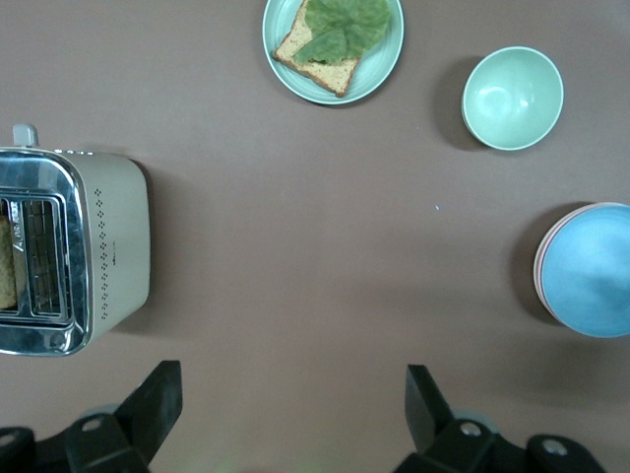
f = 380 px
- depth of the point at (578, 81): 552 mm.
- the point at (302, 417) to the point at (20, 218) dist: 508 mm.
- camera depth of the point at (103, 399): 662 mm.
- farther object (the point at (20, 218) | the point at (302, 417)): The point at (302, 417).
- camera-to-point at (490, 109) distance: 547 mm.
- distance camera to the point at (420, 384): 131 mm.
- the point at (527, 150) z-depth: 570 mm.
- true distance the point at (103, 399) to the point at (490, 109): 788 mm.
